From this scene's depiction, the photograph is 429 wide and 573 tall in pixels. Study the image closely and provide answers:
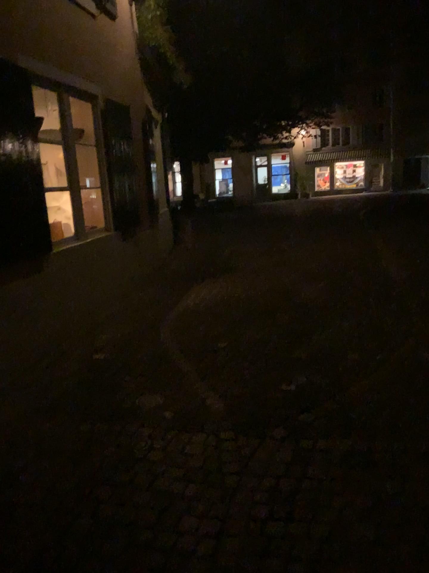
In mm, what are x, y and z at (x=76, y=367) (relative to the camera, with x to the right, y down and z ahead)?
(-1069, 674, 3707)

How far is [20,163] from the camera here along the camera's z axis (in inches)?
141

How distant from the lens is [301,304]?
496cm

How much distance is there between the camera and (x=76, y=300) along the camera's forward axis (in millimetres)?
4535

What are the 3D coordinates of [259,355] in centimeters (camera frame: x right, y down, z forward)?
(36, 60, 378)

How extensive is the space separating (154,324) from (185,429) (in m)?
1.95

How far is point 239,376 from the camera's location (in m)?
3.45

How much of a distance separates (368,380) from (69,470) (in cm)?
195

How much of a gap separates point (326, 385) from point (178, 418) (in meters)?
1.02

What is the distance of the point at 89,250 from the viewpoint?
4.84m

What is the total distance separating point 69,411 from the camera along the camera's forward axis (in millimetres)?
3020

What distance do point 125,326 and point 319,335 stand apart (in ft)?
5.97

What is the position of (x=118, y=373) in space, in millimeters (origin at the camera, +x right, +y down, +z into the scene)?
(-711, 698, 3566)

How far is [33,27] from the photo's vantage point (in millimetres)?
3877

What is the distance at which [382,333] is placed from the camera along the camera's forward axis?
403cm

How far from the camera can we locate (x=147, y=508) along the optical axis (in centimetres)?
216
